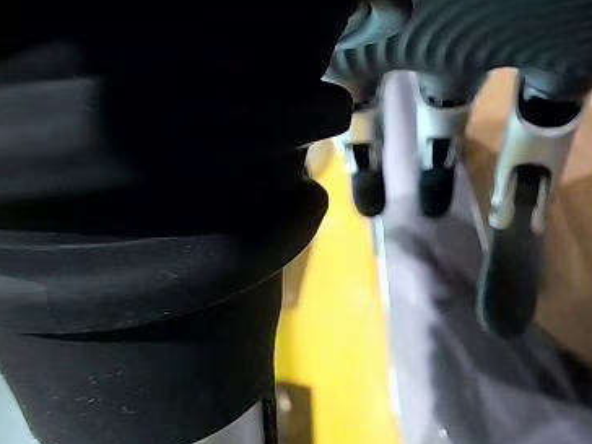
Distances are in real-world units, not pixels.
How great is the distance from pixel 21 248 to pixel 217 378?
0.080ft

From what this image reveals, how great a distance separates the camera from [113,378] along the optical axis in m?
0.06

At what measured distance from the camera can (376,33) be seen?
6.3 centimetres

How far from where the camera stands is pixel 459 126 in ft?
0.44

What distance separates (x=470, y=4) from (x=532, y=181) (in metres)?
0.06

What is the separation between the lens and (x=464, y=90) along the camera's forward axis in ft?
0.39

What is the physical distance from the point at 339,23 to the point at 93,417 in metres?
0.05

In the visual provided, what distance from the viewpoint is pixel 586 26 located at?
0.238 feet

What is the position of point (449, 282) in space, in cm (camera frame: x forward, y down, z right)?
(15.9, 2.0, 5.2)

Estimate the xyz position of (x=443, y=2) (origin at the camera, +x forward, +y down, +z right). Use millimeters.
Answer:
(71, -32, 21)

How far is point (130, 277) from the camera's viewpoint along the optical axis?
0.05m

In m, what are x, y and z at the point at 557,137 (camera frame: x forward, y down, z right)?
(0.114, -0.021, 0.064)

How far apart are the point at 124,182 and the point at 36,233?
0.038ft

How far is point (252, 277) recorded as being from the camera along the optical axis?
0.06 m

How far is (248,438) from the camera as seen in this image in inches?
2.61

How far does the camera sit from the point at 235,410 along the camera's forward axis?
63mm
